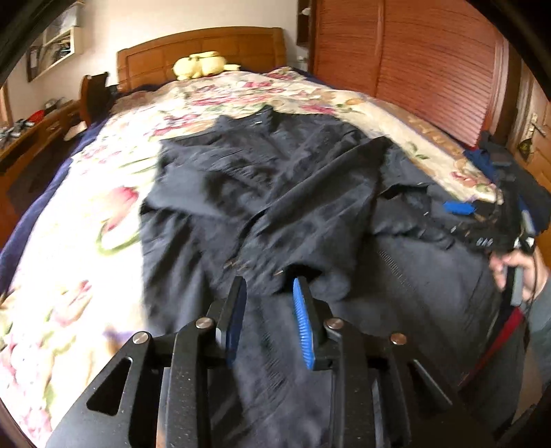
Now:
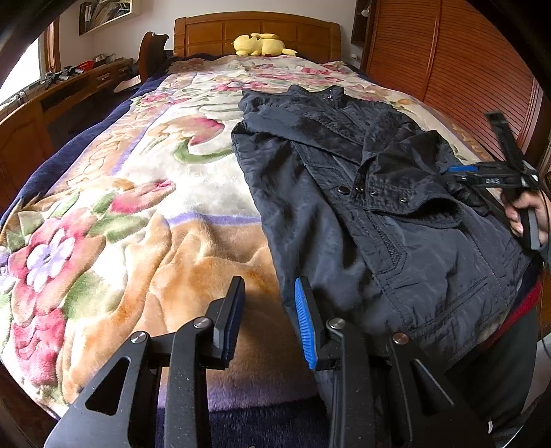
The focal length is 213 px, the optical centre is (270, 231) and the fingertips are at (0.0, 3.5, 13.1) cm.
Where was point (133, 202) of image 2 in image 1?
[66, 313]
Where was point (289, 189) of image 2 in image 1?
[177, 298]
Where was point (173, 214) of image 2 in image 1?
[91, 331]
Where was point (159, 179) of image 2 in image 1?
[83, 280]
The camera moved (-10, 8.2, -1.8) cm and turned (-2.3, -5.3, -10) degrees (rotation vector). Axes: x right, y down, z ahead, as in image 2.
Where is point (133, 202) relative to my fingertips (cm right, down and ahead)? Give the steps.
In image 1: (66, 313)
Lens distortion: too large to triangulate
Depth by eye ≈ 20.1 cm
Right of the camera ≈ -15.3 cm
Down from the camera ≈ -3.2 cm
Offset = (right, down, depth) − fingertips = (-15.3, -3.2, 20.1) − (0.0, 3.5, 13.1) = (-15.3, -6.7, 7.0) cm
Between the fingers? no
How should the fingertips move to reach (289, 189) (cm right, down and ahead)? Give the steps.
In image 1: (177, 298)
Lens distortion: too large to triangulate
Depth by eye ≈ 20.6 cm
Right of the camera = (x − centre x) × depth / focal length = (289 − 270) × 20.6 / 213 = 1.8 cm
Down from the camera = (y − centre y) × depth / focal length = (189 − 231) × 20.6 / 213 = -4.1 cm
Offset = (right, down, depth) − fingertips = (1.8, -4.1, 20.6) − (0.0, 3.5, 13.1) = (1.8, -7.6, 7.5) cm
Between the fingers? no
